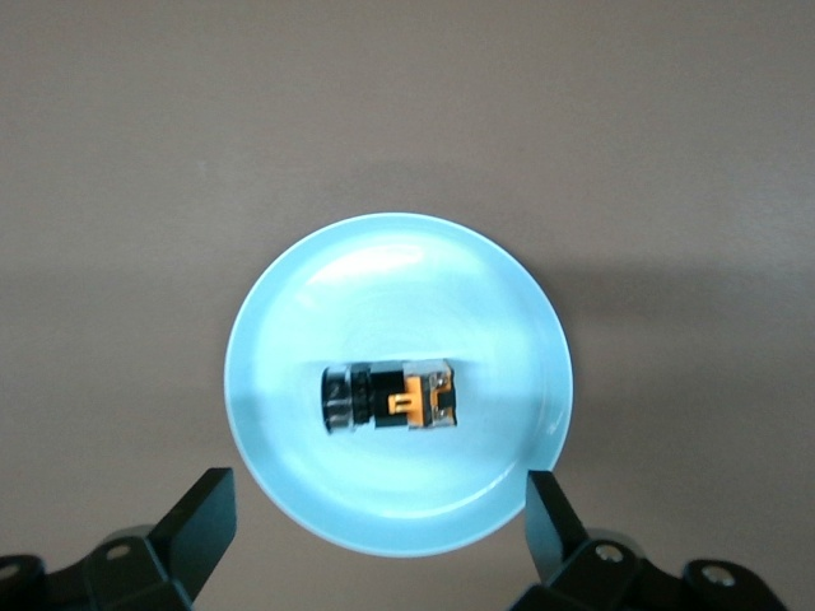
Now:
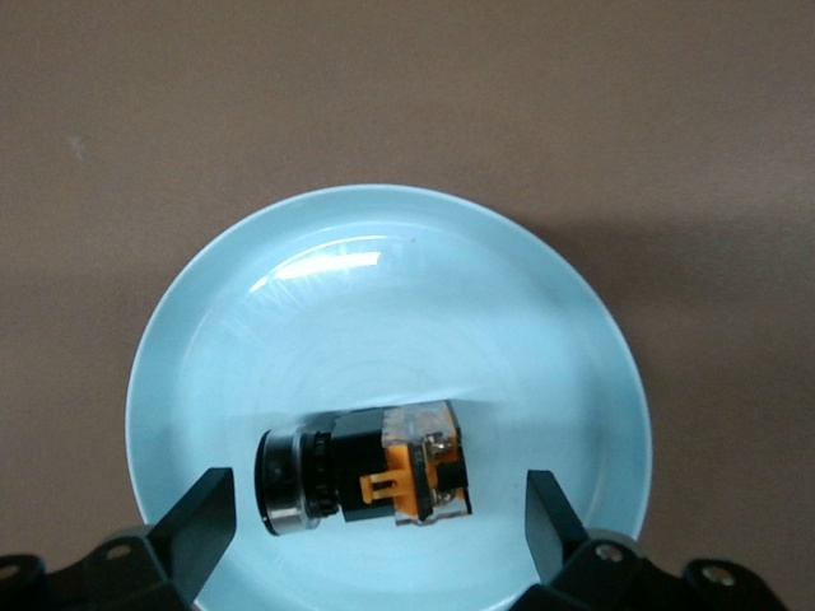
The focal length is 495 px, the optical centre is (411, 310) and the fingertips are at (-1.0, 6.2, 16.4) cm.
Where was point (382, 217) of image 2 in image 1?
[412, 234]
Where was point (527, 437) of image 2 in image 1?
[495, 390]
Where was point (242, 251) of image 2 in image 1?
[315, 250]
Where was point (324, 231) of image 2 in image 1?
[372, 239]
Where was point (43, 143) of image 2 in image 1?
[178, 163]
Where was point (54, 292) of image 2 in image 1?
[177, 270]
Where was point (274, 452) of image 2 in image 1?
[333, 379]
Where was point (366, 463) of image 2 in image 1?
[393, 388]
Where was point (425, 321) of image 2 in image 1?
[434, 305]
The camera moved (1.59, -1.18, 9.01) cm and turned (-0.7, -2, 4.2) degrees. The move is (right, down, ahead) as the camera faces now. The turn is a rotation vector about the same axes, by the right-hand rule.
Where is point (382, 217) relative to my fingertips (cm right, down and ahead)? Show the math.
Match in image 1: (412, 234)
Lens distortion: small
With the camera's turn undone = (412, 234) rotated by (0.7, 2, -4.2) degrees = (423, 227)
Parallax in x = 423 - 382 = 41 px
Pixels from centre = 423 - 411 = 12 px
Depth = (focal length * move right - pixels from centre * move ahead) / parallax = (495 * 1.59 - 12 * 9.01) / 41 = (787.05 - 108.12) / 41 = 678.93 / 41 = 16.6 cm
Right of the camera = (x - centre x) * depth / focal length = (382 - 411) * 16.6 / 495 = -1.0 cm
Down from the camera = (y - centre y) * depth / focal length = (217 - 310) * 16.6 / 495 = -3.1 cm
Offset = (right, down, depth) - fingertips = (-1.0, -3.1, 16.6) - (-1.0, 6.2, 16.4) = (0.0, -9.3, 0.2) cm
Would the fingertips close on that exact spot? no
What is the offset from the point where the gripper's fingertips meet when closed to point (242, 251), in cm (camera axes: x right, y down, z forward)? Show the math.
Match in image 1: (315, 250)
Lens distortion: small
With the camera's turn undone = (315, 250) rotated by (0.7, 2, -4.2) degrees = (328, 251)
Parallax in x = 328 - 242 = 86 px
Pixels from centre = 328 - 411 = -83 px
Depth = (focal length * move right - pixels from centre * move ahead) / parallax = (495 * 1.59 - (-83) * 9.01) / 86 = (787.05 - (-747.83)) / 86 = 1534.88 / 86 = 17.8 cm
Right of the camera = (x - centre x) * depth / focal length = (242 - 411) * 17.8 / 495 = -6.1 cm
Down from the camera = (y - centre y) * depth / focal length = (251 - 310) * 17.8 / 495 = -2.1 cm
Offset = (right, down, depth) - fingertips = (-6.1, -2.1, 17.8) - (-1.0, 6.2, 16.4) = (-5.1, -8.3, 1.4) cm
Would the fingertips close on that exact spot? no
